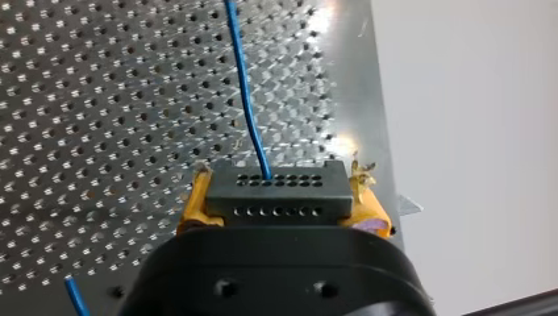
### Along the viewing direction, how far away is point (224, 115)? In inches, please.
Depth: 14.9 in.

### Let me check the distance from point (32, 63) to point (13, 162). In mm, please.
I'd say 89 mm.

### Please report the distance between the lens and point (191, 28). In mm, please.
Maybe 368 mm.

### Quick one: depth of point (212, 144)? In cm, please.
It's roughly 37.9 cm from the lens.

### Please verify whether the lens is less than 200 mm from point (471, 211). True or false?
False.

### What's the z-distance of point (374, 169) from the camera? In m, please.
About 0.409 m from the camera.

